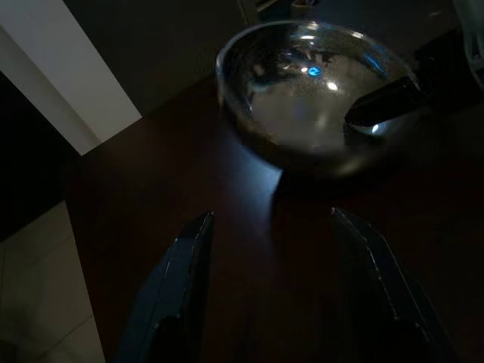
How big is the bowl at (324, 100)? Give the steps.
Real span ≈ 14.7 cm
Edge pixels: (217, 76), (401, 118)
Span in the image = √((401 - 217)² + (118 - 76)²) = 189 px
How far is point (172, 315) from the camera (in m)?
0.065
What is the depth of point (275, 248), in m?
0.247
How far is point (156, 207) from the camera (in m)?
0.321
